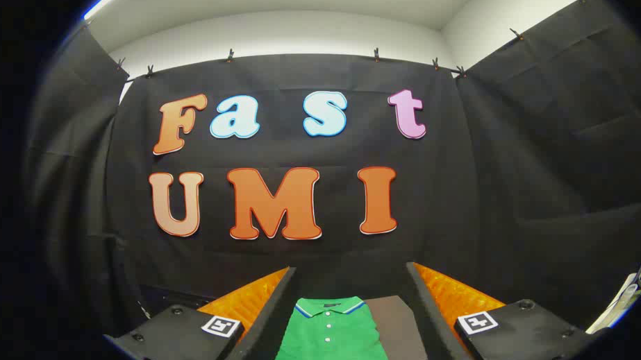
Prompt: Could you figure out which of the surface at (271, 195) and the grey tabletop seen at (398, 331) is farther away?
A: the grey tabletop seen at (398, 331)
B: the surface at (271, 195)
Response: B: the surface at (271, 195)

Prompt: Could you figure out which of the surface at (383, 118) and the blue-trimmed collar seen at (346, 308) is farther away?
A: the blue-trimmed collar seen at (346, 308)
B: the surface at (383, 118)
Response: B: the surface at (383, 118)

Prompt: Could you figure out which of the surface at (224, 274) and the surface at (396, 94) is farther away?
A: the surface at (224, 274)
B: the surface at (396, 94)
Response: B: the surface at (396, 94)

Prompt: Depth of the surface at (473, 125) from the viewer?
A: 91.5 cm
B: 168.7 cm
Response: A: 91.5 cm

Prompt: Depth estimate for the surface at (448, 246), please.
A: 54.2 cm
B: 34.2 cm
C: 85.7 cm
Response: C: 85.7 cm

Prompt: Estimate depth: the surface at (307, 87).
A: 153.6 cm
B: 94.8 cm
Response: B: 94.8 cm

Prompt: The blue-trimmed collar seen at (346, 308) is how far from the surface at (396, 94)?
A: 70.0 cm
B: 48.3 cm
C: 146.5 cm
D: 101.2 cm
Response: D: 101.2 cm

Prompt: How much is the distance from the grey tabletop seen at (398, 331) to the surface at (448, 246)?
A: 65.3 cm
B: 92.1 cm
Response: A: 65.3 cm

